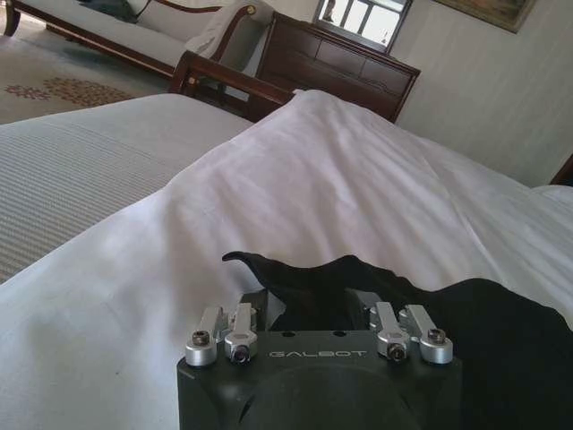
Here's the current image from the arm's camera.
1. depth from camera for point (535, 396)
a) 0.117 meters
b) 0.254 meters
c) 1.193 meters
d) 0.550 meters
b)
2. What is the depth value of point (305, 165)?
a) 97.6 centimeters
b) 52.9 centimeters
b)
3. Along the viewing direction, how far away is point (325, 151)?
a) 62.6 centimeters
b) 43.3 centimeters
a)
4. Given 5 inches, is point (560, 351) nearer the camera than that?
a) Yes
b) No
b)
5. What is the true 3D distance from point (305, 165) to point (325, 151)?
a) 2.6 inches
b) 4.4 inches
b)
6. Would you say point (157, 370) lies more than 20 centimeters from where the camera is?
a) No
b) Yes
a)
